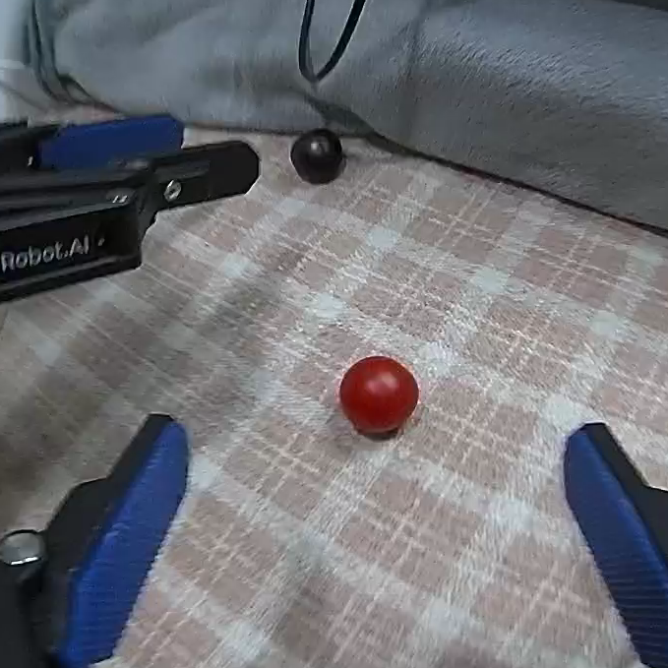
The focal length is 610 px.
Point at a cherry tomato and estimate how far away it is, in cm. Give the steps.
Pixel: (378, 394)
Endpoints: (352, 428), (403, 363)
Span in the image = √((403 - 352)² + (428 - 363)²) = 83 px
True span ≈ 2.7 cm
Distance from the camera = focal length × true span / span in the image = 610 × 2.7 / 83 = 19.8 cm
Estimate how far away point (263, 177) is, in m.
0.281
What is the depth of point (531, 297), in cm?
21.9
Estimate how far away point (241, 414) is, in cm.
21.1
